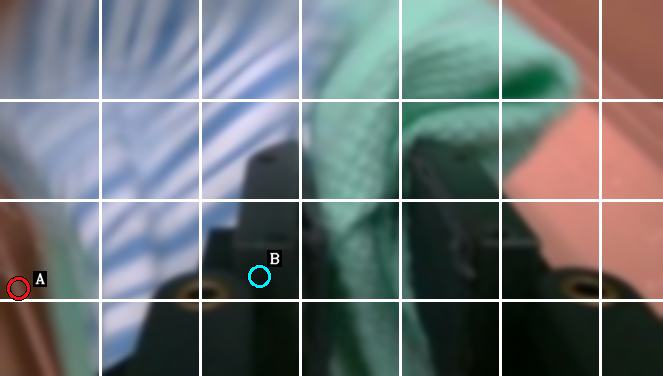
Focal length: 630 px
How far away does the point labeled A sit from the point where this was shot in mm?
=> 200
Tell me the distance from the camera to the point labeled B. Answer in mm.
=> 72
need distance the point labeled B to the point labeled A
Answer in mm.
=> 160
